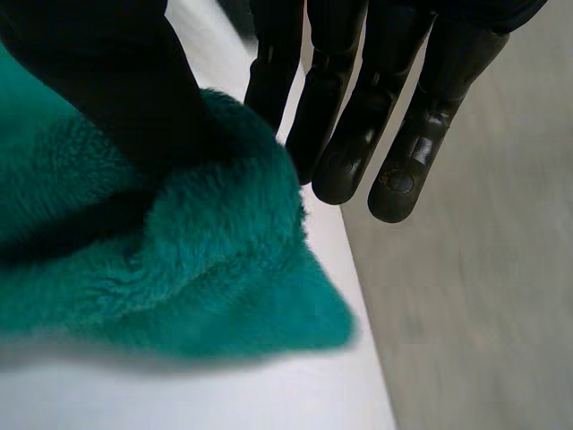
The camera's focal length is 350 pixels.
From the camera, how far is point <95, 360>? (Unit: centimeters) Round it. Roughly 18 cm from the viewpoint.
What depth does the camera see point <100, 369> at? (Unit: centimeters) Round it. I'd say 18 cm.
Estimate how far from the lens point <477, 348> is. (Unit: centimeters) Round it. That's 52 cm.
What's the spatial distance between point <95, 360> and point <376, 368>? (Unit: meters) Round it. About 0.49 m apart.
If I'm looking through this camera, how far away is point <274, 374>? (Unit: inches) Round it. Looks like 12 in.
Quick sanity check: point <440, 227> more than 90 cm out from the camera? no
